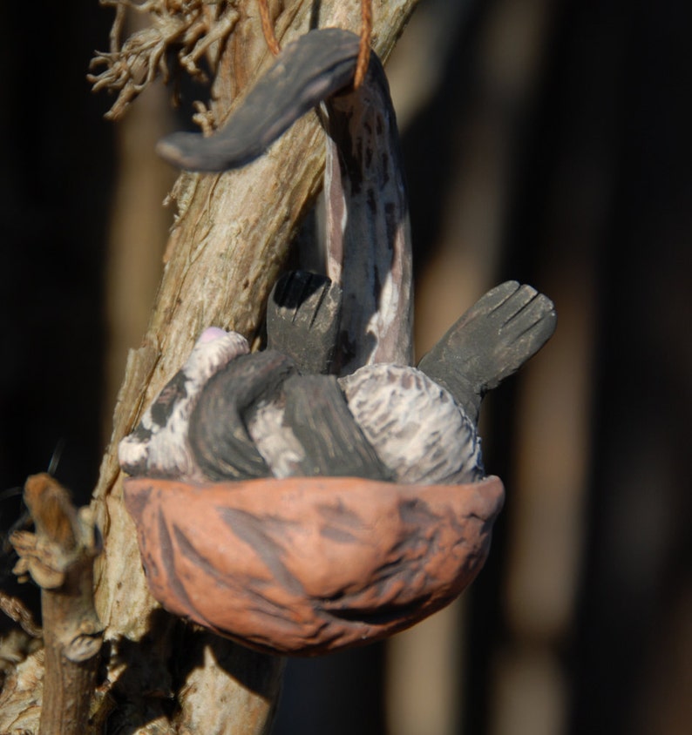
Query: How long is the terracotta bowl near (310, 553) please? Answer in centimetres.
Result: 3.7 centimeters
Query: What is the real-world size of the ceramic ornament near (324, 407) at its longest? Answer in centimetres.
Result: 6.7 centimeters
